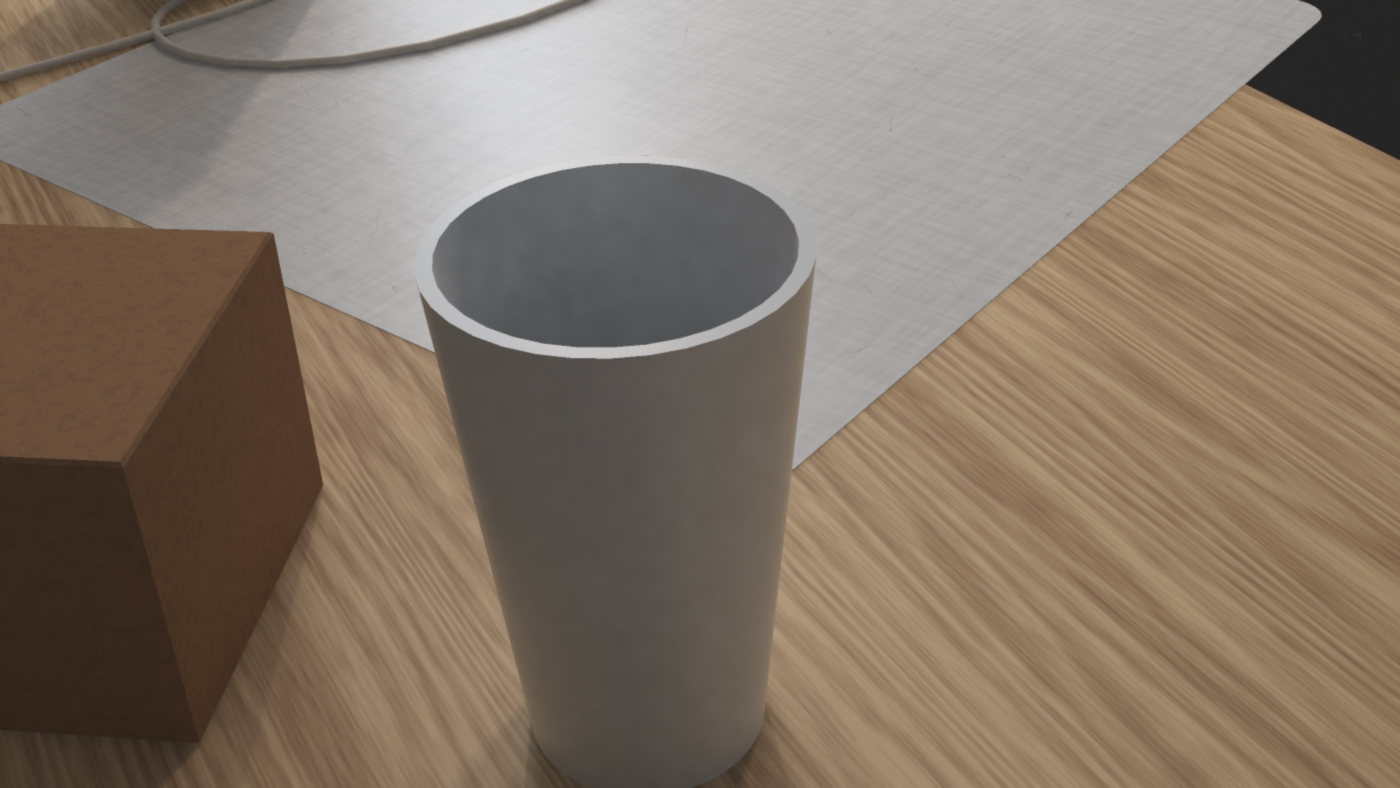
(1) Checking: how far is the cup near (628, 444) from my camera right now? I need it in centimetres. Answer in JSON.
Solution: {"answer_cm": 28.0}
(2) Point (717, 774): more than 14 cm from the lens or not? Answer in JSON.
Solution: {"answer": true}
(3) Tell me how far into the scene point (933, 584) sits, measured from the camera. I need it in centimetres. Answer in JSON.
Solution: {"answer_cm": 38.7}
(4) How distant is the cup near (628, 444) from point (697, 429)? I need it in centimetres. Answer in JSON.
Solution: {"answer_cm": 1.1}
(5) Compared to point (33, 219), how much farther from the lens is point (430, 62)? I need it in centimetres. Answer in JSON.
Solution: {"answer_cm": 8.7}
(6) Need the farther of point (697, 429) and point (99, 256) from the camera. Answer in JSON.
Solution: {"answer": "point (99, 256)"}
